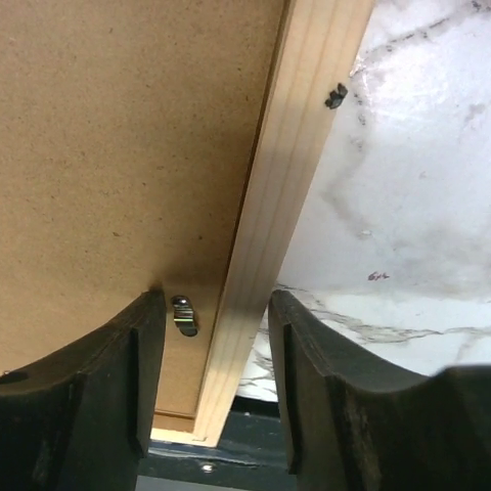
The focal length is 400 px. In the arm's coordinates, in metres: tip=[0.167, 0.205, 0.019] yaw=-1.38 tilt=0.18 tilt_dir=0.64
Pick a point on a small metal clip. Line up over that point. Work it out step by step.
Small metal clip: at (184, 312)
Spot straight below the gripper: (217, 300)
Offset right in the image ≈ -0.013 m
Offset up in the image ≈ -0.010 m
Image right, in the arm's axes = (cos(yaw), sin(yaw)) = (cos(-1.38), sin(-1.38)) = (0.190, -0.982)
Image up, in the arm's axes = (-sin(yaw), cos(yaw)) = (0.982, 0.190)
Move = offset right × image right + offset up × image up = -0.013 × (0.190, -0.982) + (-0.010) × (0.982, 0.190) = (-0.012, 0.011) m
Target = tip + move = (0.167, 0.205) + (-0.012, 0.011) = (0.155, 0.216) m
Length of the move = √((-0.012)² + 0.011²) = 0.016 m
Lined up already (within 0.02 m)? 0.016 < 0.02, so yes
